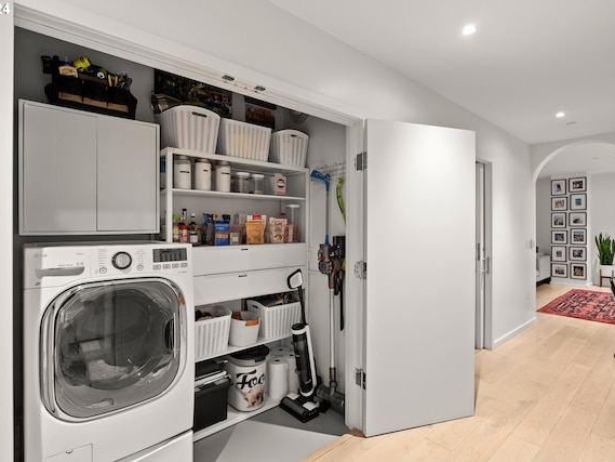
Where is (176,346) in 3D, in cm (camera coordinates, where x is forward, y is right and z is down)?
(174, -64, 57)

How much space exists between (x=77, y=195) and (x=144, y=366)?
0.91 m

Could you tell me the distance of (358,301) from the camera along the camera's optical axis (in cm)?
230

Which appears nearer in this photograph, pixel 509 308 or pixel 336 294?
pixel 336 294

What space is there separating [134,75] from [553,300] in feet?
23.3

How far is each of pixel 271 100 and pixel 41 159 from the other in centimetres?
115

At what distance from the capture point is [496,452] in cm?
209

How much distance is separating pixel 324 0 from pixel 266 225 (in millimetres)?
1502

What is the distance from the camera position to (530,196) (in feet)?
15.0

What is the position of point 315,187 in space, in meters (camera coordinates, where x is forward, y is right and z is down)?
(2.83, 0.06, -0.34)

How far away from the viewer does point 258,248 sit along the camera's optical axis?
2.54 metres

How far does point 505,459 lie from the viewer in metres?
2.03

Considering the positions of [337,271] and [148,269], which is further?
[337,271]

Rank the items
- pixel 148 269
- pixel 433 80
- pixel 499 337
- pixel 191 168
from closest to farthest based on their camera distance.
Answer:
pixel 148 269
pixel 191 168
pixel 433 80
pixel 499 337

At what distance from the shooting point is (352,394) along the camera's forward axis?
2.34 meters

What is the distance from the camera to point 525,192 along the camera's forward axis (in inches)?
176

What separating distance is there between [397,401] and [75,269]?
78.6 inches

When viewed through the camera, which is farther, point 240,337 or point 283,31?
point 240,337

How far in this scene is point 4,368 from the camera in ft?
3.61

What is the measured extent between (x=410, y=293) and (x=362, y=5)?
169cm

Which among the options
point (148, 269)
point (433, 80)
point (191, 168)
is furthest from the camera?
point (433, 80)

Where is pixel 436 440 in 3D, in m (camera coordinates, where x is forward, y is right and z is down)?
(2.21, 0.80, 1.30)

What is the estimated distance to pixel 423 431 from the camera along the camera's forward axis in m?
2.32
